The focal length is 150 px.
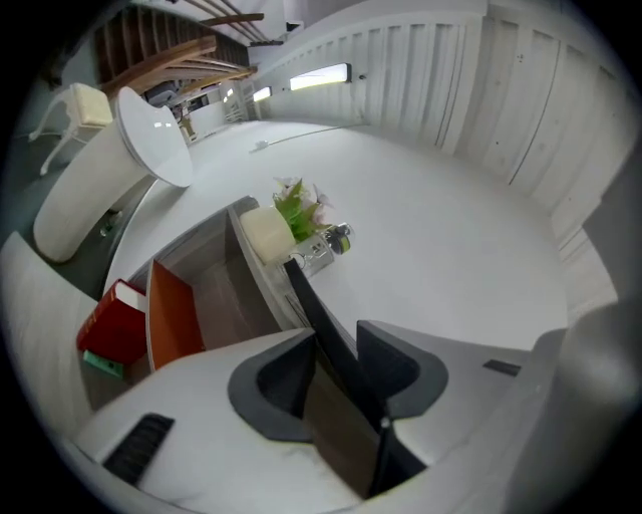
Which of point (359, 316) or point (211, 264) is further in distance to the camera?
point (211, 264)

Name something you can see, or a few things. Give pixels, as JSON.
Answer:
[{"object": "red box", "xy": [116, 322]}]

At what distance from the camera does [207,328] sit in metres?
0.26

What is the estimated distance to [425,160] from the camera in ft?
2.36

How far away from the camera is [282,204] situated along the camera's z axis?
313 millimetres

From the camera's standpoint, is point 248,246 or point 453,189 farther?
point 453,189

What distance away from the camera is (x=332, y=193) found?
51.7 centimetres

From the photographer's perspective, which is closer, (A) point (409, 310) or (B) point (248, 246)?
(B) point (248, 246)

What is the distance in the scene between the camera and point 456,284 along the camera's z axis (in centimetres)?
29.1

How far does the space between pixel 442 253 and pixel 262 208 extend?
0.46 meters

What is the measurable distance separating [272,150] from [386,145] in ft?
2.61

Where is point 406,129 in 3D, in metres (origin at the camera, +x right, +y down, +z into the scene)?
(0.751, -1.183, 1.084)

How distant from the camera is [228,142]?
1.40 m

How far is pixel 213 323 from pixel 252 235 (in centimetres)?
21.6

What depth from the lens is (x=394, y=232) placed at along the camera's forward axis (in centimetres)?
39.3

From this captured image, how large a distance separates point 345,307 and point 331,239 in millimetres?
135

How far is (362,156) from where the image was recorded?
0.73 metres

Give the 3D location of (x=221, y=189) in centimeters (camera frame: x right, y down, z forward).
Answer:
(-53.3, -32.7, 63.6)
